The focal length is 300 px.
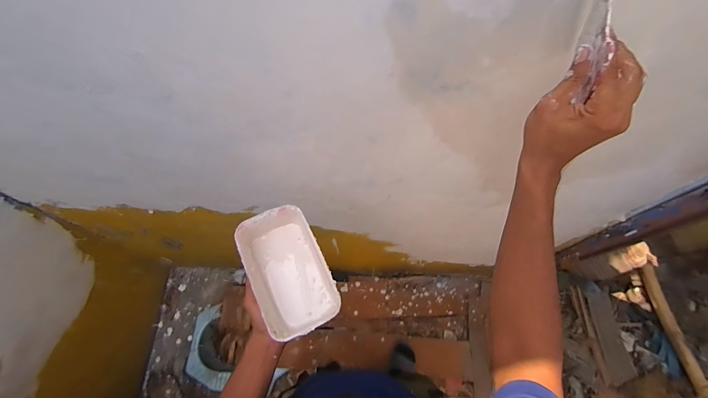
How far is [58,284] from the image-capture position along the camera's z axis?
2.899 feet

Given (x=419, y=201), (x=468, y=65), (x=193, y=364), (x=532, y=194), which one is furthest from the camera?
(x=193, y=364)

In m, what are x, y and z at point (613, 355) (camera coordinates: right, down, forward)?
(1.265, 0.762, 1.482)

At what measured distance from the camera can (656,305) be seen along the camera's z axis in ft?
5.018

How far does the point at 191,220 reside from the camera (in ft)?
4.021

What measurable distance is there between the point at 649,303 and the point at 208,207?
2107mm

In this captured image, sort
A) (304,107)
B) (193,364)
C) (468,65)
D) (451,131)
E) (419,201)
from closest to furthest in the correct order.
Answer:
(468,65)
(304,107)
(451,131)
(419,201)
(193,364)

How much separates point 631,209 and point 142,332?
1.737 meters

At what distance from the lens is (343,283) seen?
1.456 m

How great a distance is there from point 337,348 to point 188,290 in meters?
0.748

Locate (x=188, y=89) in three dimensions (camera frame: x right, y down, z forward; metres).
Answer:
(-0.231, -0.154, 0.426)

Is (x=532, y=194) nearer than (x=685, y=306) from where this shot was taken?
Yes

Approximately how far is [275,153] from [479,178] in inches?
16.91

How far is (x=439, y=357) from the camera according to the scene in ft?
4.548

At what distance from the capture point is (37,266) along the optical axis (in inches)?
32.88

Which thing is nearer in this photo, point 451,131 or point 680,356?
point 451,131

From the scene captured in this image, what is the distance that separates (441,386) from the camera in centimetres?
130.0

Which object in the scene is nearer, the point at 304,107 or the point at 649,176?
the point at 304,107

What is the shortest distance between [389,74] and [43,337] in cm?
115.6

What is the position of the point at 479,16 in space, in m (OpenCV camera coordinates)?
(0.137, -0.200, 0.332)

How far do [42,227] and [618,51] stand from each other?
1.253 m

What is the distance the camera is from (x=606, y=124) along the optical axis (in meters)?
0.267

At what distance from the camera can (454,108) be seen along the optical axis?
46.2 centimetres
